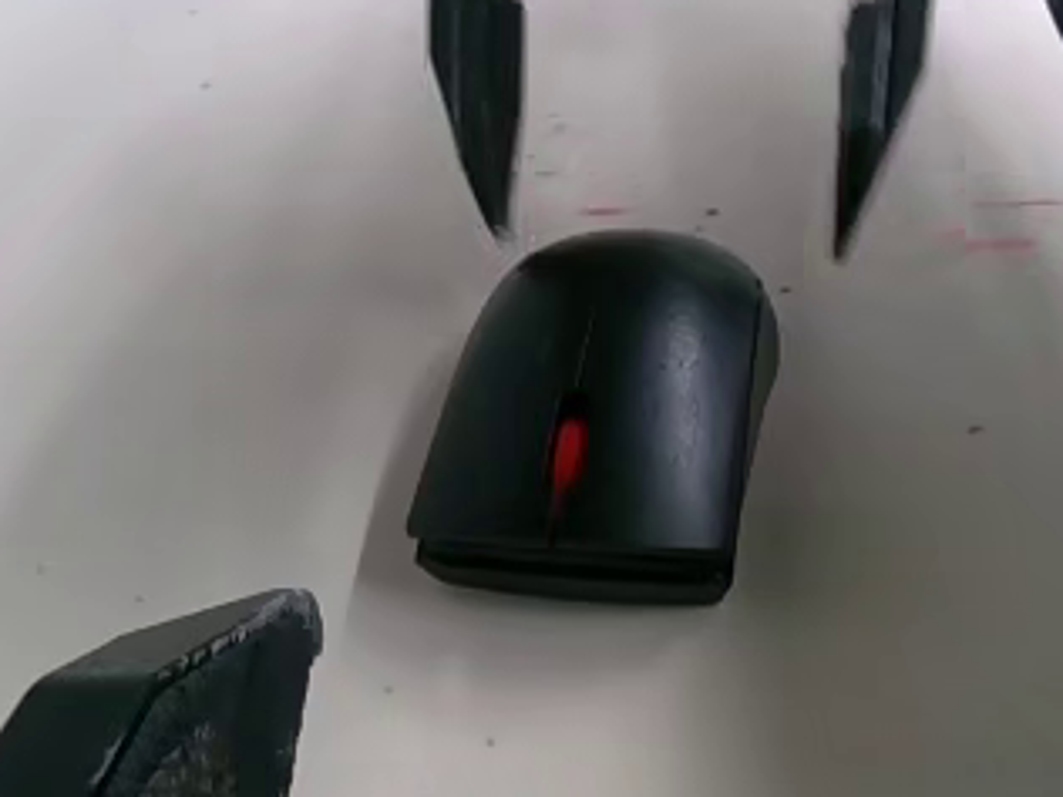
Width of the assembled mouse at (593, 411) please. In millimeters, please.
Around 60 millimeters, I'd say.
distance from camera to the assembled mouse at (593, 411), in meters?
Approximately 0.240 meters.
